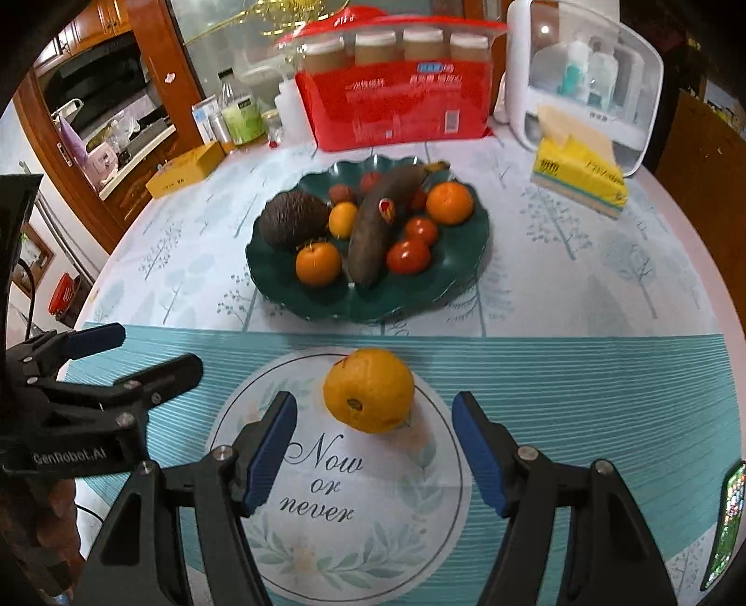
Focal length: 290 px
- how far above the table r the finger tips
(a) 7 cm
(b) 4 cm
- a
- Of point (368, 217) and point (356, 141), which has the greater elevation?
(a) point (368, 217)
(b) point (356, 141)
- a
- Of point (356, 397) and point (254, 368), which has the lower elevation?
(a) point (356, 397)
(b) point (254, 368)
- b
